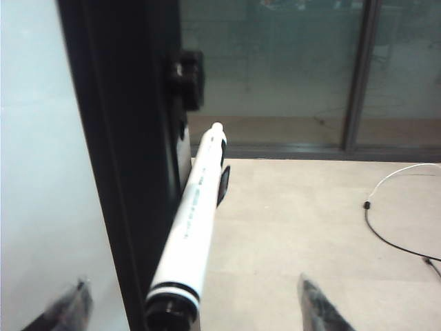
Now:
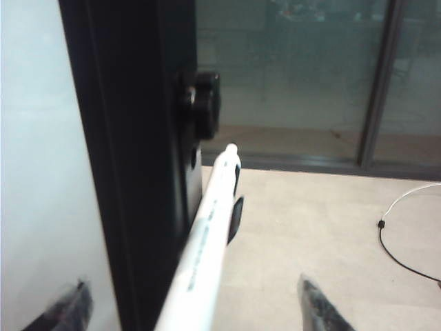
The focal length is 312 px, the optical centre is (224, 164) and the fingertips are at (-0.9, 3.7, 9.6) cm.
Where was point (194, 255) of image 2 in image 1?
[187, 212]
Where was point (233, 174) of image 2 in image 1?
[220, 147]
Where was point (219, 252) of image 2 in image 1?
[212, 211]
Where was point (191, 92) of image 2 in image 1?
[177, 67]
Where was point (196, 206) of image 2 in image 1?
[187, 175]
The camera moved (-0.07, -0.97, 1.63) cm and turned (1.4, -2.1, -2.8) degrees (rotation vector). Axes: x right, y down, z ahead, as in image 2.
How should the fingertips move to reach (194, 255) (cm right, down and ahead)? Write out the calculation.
Match in image 1: (187, 212)
Lens distortion: small
Corrected for the turn = (187, 212) rotated by (-1.4, 2.1, 2.8) degrees = (196, 218)
Shift in y = 218 - 255 = -37 px
Pixels from centre = 218 - 164 = 54 px
Depth = (focal length * move down - pixels from centre * move ahead) / shift = (312 * (-0.97) - 54 * 1.63) / (-37) = (-302.64 - 88.02) / (-37) = -390.66 / (-37) = 10.6 cm
Right of the camera = (x - centre x) * depth / focal length = (194 - 224) * 10.6 / 312 = -1.0 cm
Down from the camera = (y - centre y) * depth / focal length = (255 - 164) * 10.6 / 312 = 3.1 cm
From the fingertips = (right, down, depth) - fingertips = (-1.0, 3.1, 10.6) - (-0.9, 3.7, 9.6) = (-0.1, -0.6, 1.0) cm
If I closed now, would that point be between the fingertips? maybe
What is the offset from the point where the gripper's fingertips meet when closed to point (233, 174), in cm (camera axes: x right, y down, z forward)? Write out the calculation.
Match in image 1: (220, 147)
Lens distortion: small
Corrected for the turn = (220, 147) rotated by (-1.4, 2.1, 2.8) degrees = (232, 155)
Shift in y = 155 - 174 = -19 px
Pixels from centre = 155 - 164 = -9 px
Depth = (focal length * move down - pixels from centre * move ahead) / shift = (312 * (-0.97) - (-9) * 1.63) / (-19) = (-302.64 - (-14.67)) / (-19) = -287.97 / (-19) = 15.2 cm
Right of the camera = (x - centre x) * depth / focal length = (233 - 224) * 15.2 / 312 = 0.4 cm
Down from the camera = (y - centre y) * depth / focal length = (174 - 164) * 15.2 / 312 = 0.5 cm
From the fingertips = (right, down, depth) - fingertips = (0.4, 0.5, 15.2) - (-0.9, 3.7, 9.6) = (1.3, -3.2, 5.6) cm
If I closed now, would that point be between the fingertips? no
